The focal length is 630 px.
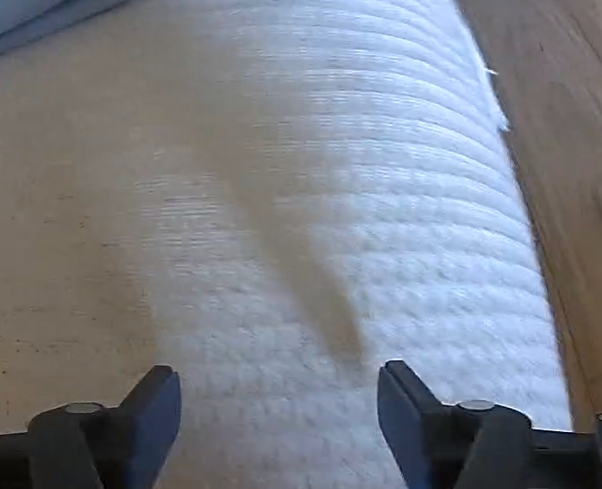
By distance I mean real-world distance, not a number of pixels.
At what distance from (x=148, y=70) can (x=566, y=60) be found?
24.89 inches

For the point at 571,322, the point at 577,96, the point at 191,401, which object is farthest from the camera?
the point at 577,96

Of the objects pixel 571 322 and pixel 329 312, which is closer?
pixel 329 312

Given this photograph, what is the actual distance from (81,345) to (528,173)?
0.559m

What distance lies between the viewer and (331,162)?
0.684 ft

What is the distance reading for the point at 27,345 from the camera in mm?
194

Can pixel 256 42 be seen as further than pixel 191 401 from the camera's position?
Yes

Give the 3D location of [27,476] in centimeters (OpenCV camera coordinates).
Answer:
(-3.9, 3.4, 8.1)

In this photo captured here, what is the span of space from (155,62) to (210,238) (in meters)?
0.076

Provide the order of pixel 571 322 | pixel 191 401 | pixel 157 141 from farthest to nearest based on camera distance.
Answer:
pixel 571 322
pixel 157 141
pixel 191 401

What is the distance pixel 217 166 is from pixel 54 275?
0.066m

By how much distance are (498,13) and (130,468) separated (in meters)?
0.798

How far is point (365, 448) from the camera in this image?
17.0 cm

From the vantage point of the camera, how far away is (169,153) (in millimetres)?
212

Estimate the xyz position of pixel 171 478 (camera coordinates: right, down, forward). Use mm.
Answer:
(-36, 65, 167)

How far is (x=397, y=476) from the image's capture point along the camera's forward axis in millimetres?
167

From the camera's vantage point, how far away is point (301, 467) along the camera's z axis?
0.168m

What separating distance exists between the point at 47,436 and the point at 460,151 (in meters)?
0.186

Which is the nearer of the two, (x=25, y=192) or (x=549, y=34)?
(x=25, y=192)

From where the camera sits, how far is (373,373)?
18.0 cm

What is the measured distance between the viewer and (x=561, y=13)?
0.747m

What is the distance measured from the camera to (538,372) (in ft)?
0.662

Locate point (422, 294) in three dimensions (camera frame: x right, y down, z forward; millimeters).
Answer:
(37, 16, 195)
